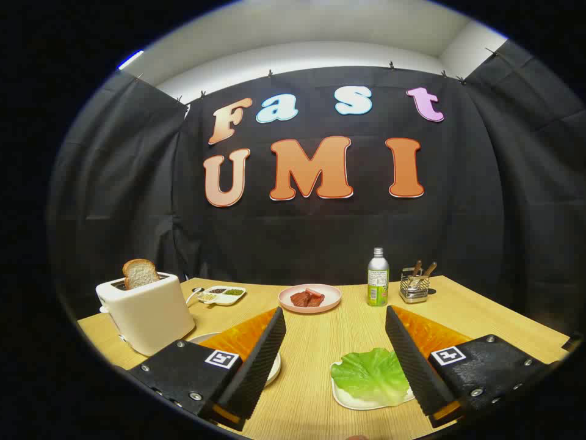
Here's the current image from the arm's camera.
Question: How much distance separates the camera from the spot at (458, 110) in cm? A rough figure will do. Leave out the unit.
Answer: 62

Question: How much distance separates the camera from the spot at (254, 335) in cm? A rough figure will do. Leave out the unit.
Answer: 10

Question: How much distance separates the camera from the spot at (246, 199) in cm? A rough figure will do. Leave out the unit.
Answer: 98

Question: How much distance separates the camera from the spot at (328, 354) in cm? A rough figure will do. Leave out the unit.
Answer: 31

Question: How much distance separates the camera from the spot at (334, 303) in cm? A rough figure will do. Leave out the unit.
Answer: 53

Question: How much distance separates the camera from the spot at (262, 127) in cm? A rough figure will do. Leave out the unit.
Answer: 95

